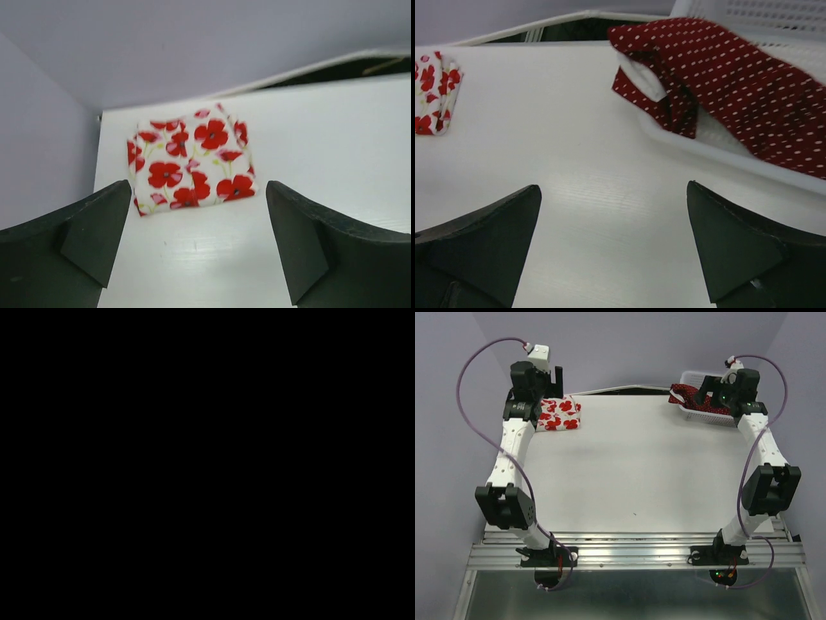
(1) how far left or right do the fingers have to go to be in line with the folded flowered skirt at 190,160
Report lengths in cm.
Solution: 1.6 left
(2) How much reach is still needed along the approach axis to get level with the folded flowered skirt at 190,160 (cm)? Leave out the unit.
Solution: 19.7
